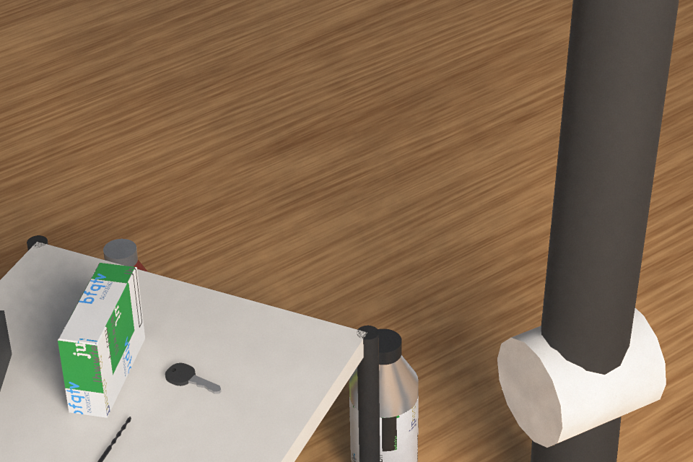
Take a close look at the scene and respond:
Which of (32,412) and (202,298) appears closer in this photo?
(32,412)

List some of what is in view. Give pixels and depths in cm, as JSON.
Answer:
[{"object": "bottle", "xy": [391, 403], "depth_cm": 141.7}, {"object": "key", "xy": [188, 377], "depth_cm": 127.3}]

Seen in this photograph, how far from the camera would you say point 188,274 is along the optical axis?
172.0cm

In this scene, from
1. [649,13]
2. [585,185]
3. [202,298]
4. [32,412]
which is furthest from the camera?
[202,298]

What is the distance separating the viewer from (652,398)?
51.85 inches

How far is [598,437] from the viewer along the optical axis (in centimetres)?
132.3

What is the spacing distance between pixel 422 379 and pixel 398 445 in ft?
0.497

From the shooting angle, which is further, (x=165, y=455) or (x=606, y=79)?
(x=165, y=455)

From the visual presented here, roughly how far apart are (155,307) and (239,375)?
10.6cm

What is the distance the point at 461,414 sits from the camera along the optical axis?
1.552 metres

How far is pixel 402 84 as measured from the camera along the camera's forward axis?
6.532ft

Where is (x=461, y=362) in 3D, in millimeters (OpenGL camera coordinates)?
(106, -121, -1608)

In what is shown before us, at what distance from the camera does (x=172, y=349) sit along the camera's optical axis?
4.274ft

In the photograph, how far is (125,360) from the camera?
1.271 m

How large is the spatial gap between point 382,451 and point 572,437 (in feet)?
0.633

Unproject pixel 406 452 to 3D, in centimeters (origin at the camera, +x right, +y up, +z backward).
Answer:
(5.0, -18.5, -145.8)

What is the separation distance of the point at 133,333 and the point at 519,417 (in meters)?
0.301

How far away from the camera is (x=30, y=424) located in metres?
1.241
